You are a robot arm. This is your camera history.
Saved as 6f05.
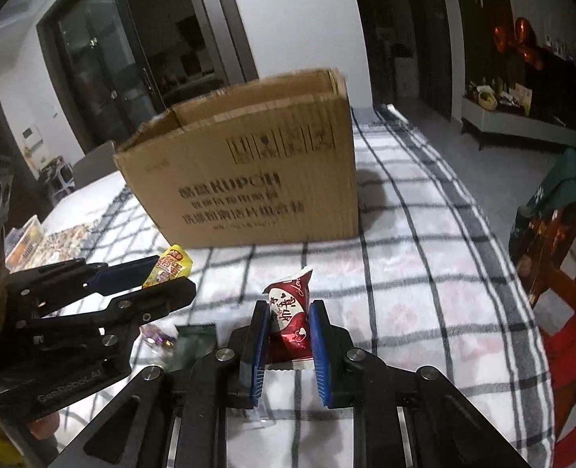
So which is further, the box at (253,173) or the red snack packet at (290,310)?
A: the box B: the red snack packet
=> A: the box
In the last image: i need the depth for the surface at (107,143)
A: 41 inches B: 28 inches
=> B: 28 inches
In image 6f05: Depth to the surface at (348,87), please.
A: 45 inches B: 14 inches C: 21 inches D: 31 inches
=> A: 45 inches
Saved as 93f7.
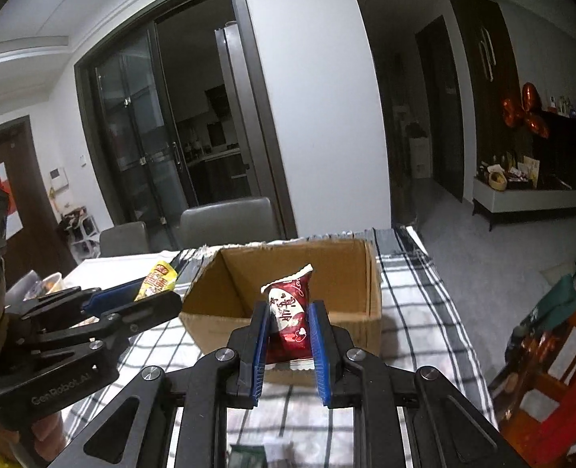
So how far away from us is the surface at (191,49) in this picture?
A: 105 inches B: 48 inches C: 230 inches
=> A: 105 inches
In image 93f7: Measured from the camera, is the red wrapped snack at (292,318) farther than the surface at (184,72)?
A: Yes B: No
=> B: No
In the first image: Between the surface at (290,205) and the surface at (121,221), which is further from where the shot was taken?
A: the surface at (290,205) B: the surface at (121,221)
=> B: the surface at (121,221)
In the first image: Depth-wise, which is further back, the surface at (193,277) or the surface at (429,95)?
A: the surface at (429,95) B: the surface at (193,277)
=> A: the surface at (429,95)
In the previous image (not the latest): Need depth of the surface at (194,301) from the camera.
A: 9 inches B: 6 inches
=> A: 9 inches
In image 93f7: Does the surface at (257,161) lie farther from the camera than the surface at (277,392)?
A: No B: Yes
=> B: Yes
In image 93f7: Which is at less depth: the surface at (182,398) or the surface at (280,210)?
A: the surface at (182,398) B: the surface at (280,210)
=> A: the surface at (182,398)
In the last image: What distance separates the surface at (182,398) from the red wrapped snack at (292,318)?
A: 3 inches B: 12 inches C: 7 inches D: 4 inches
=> A: 3 inches
